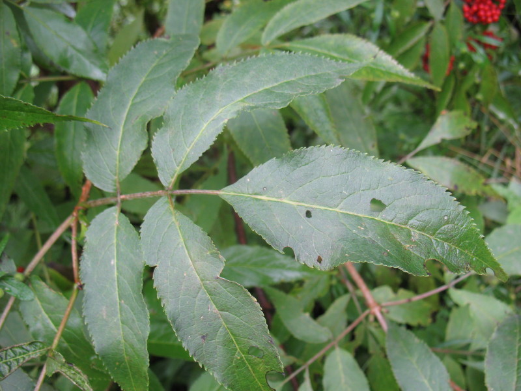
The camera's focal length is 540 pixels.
Depth of the leaf midrib @ (352,214) from the viewer (centimeters)?
20
What distance is there between the brown twig @ (426,293) and the green leaflet @ (349,217) (centimeters)?
12
If you measured from the camera, how much farther would the thin branch @ (145,195) be than the green leaflet @ (349,217) (centimeters)?
3
